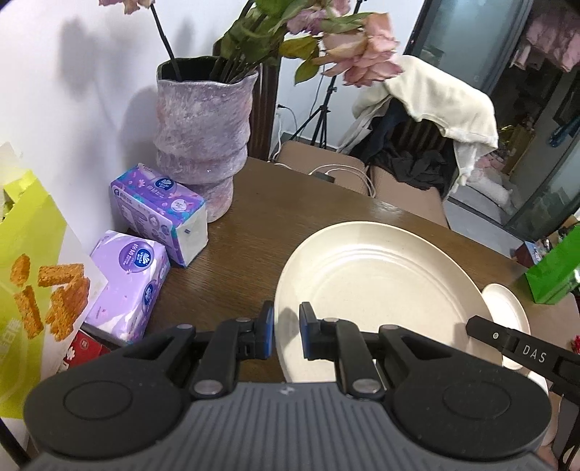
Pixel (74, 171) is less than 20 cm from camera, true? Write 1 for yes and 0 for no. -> 0
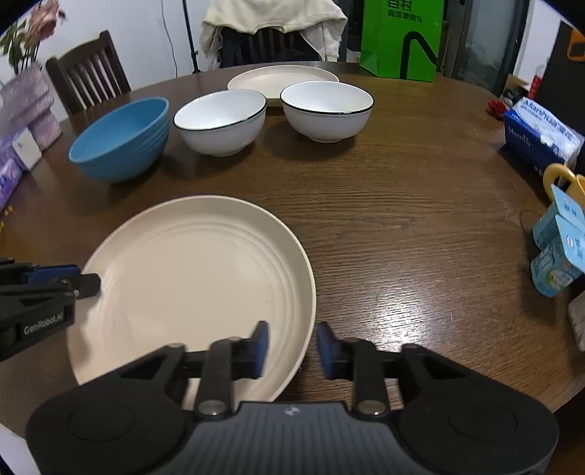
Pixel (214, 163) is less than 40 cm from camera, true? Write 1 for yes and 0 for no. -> 1
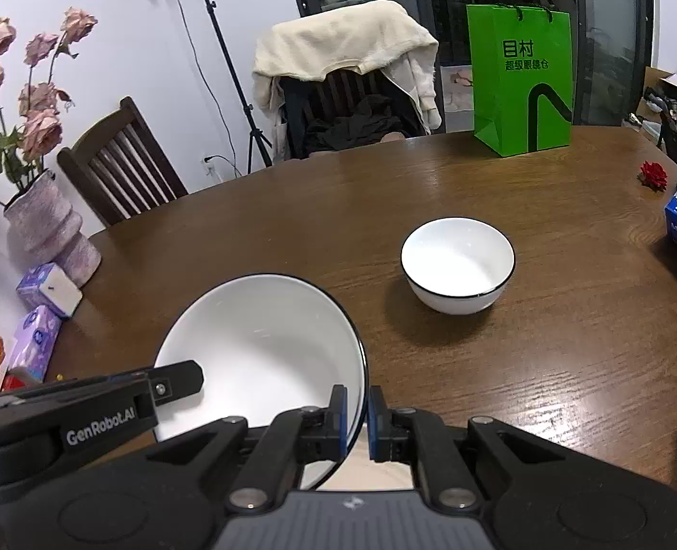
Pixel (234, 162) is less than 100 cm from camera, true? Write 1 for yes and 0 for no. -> 0
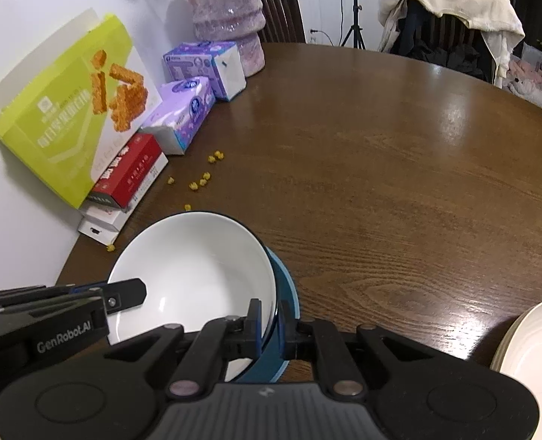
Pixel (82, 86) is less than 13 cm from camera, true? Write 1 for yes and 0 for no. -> 0
